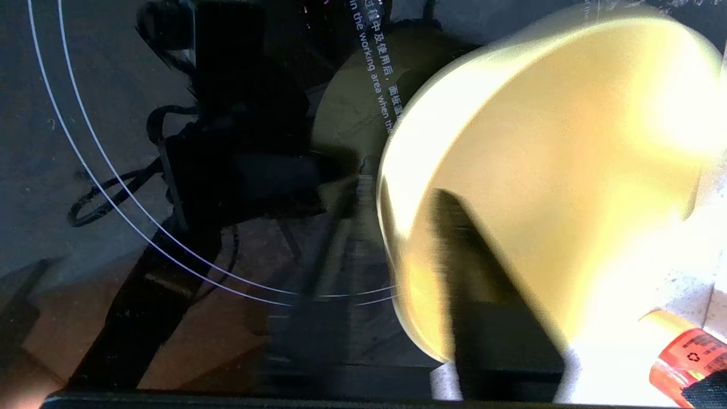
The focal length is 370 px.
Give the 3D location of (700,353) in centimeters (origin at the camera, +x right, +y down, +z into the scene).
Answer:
(24.1, 10.4, 26.4)

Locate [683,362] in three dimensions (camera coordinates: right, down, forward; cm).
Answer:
(23.2, 11.1, 26.6)

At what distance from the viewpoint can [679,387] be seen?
0.27 meters

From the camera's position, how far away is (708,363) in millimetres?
260

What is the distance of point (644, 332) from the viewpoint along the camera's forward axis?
11.02 inches

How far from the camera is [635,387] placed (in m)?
0.30

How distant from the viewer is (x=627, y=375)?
0.29 metres

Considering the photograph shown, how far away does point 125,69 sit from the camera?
0.15 metres

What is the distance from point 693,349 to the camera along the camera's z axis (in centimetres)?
26.6

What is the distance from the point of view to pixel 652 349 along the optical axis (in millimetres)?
279

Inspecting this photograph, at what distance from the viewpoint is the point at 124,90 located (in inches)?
5.91
